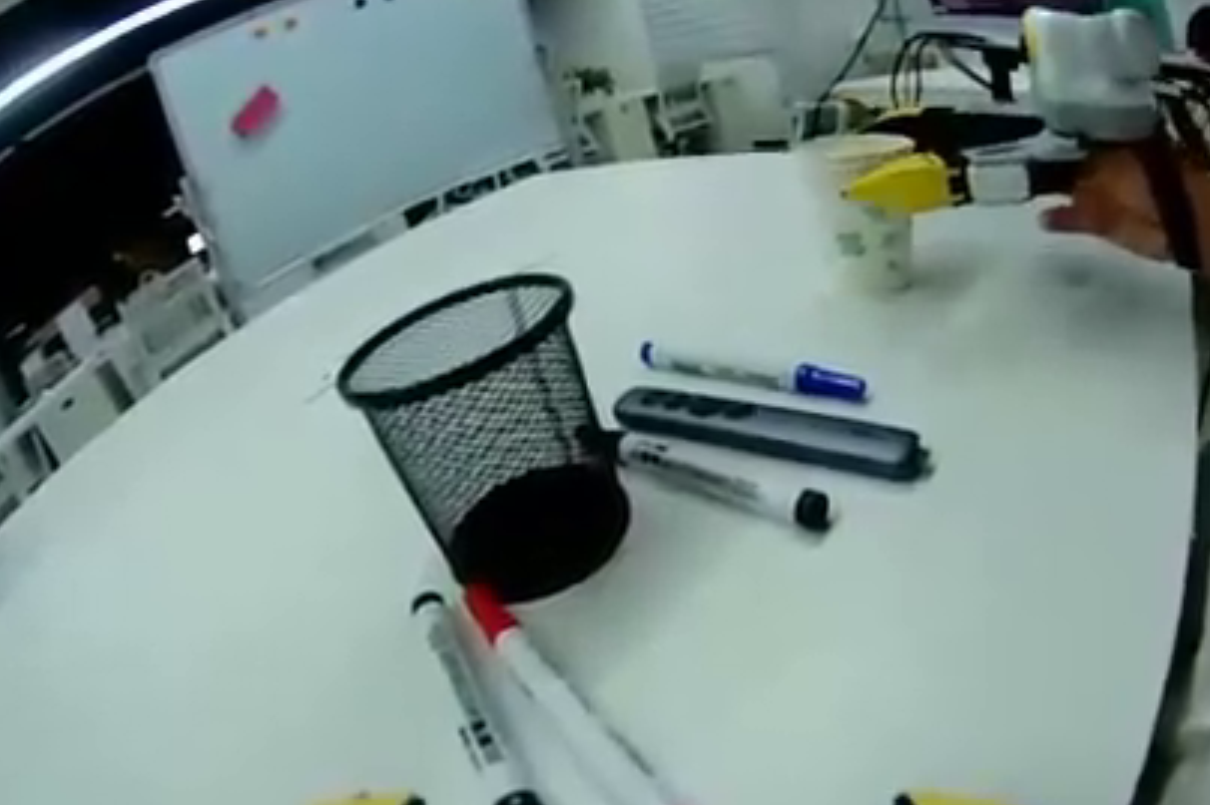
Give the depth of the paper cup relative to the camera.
34.7 centimetres
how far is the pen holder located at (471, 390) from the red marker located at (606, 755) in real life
11.3 centimetres
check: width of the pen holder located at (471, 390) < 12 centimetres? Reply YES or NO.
YES
